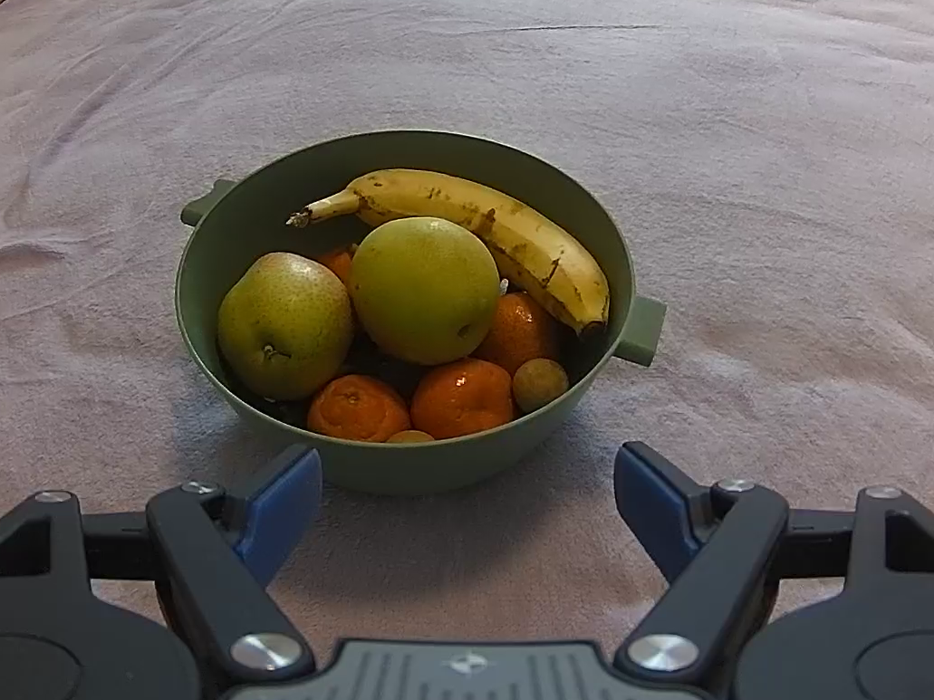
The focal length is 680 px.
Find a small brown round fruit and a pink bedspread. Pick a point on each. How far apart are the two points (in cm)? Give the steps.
Small brown round fruit: at (541, 378), depth: about 29.0 cm
Pink bedspread: at (903, 227), depth: about 40.9 cm
Difference in the image plane: about 29.2 cm
Depth difference = 40.9 - 29.0 = 11.9 cm
Distance = sqrt(difference in the image plane^2 + depth difference^2) = sqrt(29.2^2 + 11.9^2) = 31.5 cm
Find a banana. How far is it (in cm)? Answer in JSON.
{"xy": [535, 252], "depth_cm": 31.1}
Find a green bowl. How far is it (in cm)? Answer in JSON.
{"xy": [238, 219], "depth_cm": 31.8}
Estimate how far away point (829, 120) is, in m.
0.515
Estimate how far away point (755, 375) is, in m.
0.333
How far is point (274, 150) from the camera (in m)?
0.487
